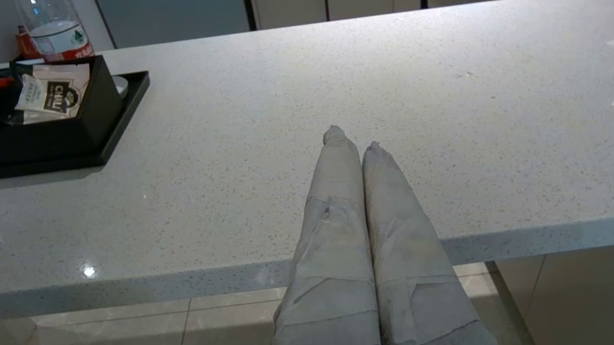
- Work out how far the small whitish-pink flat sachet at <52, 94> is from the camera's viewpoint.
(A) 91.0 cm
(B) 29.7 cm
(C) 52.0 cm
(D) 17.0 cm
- C
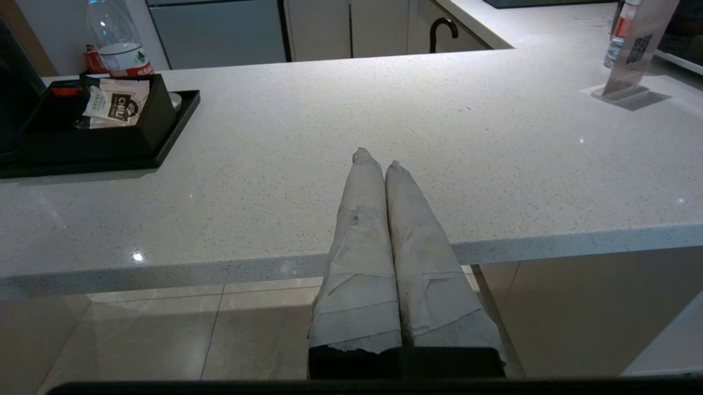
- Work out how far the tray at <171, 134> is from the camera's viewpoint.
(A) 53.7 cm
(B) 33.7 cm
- A
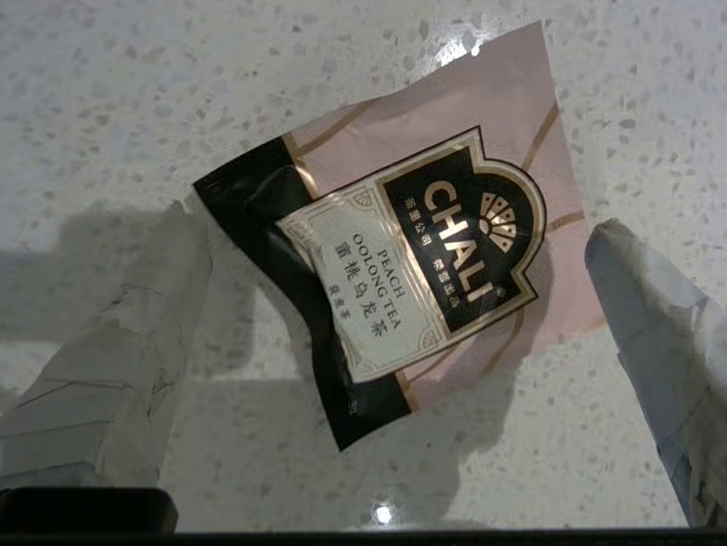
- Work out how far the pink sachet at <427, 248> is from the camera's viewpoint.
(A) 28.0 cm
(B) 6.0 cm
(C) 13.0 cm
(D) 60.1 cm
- C
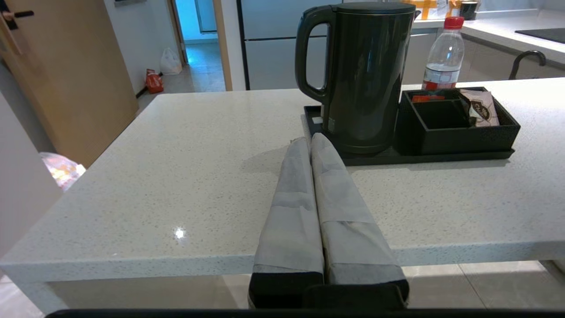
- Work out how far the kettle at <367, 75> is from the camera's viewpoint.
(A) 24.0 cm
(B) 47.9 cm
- B
